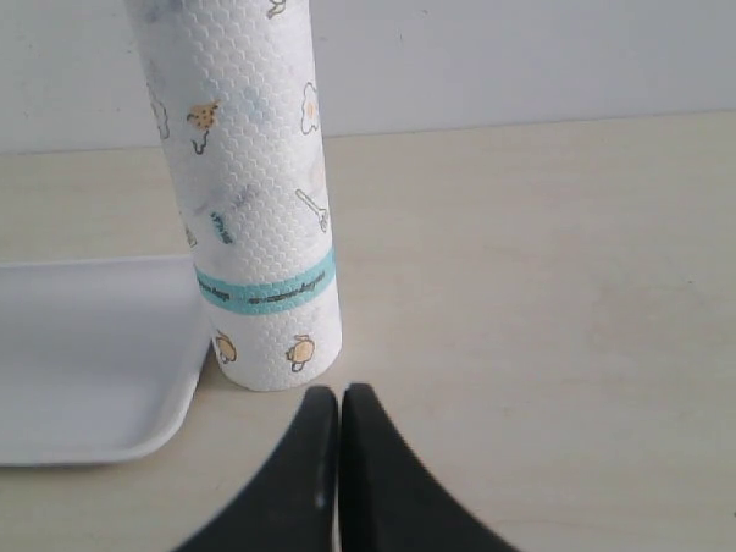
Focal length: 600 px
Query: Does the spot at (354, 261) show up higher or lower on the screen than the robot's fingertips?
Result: higher
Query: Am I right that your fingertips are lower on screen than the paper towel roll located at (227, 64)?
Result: yes
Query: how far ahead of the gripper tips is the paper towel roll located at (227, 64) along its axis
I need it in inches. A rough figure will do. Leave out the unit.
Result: 7
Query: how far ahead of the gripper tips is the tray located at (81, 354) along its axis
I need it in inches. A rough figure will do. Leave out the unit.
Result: 10
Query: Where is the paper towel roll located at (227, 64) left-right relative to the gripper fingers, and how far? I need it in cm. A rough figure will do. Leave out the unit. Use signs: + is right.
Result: -5
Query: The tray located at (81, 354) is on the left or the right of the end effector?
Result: left
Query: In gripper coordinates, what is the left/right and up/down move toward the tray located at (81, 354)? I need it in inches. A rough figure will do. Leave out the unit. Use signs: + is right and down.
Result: -7, 5
